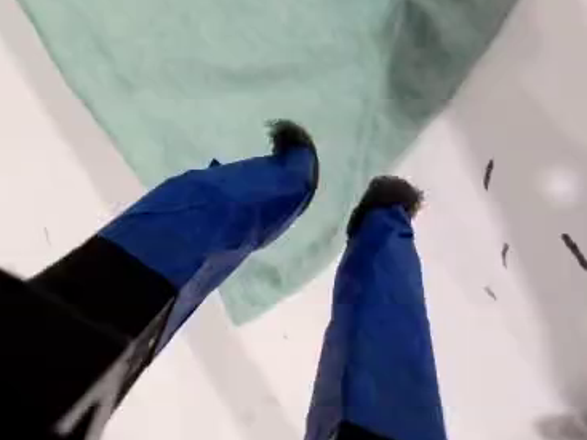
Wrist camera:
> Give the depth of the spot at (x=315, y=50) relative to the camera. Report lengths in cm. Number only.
28.9
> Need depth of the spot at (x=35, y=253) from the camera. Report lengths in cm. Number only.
40.8
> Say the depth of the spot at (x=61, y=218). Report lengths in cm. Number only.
38.9
